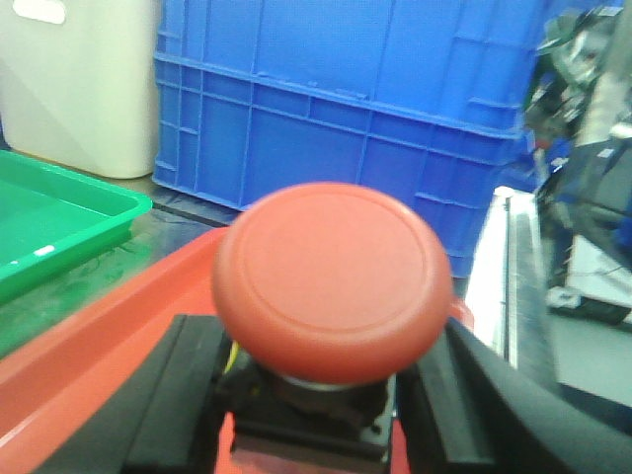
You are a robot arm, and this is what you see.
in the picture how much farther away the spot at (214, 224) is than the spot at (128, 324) 0.202 m
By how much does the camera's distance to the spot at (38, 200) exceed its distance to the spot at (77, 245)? 0.123 m
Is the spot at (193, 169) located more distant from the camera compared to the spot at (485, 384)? yes
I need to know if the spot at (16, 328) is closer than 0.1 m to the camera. no
